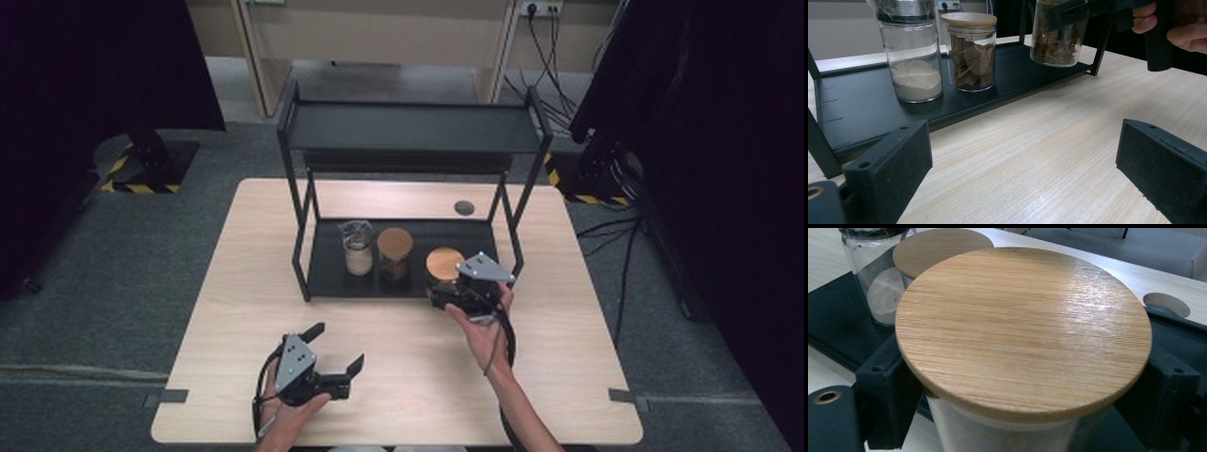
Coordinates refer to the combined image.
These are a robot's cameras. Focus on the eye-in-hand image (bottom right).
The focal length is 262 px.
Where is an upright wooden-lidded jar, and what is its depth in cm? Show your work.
Pixel: (1024, 357)
Endpoints: (903, 356), (1148, 356)
Apparent size = 1148 - 903 = 245 px
True size ~ 5.3 cm
Distance = focal length * true size / apparent size = 262 * 5.3 / 245 = 5.7 cm
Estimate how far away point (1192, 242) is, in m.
1.927
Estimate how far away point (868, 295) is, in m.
0.225
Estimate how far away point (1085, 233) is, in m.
2.005
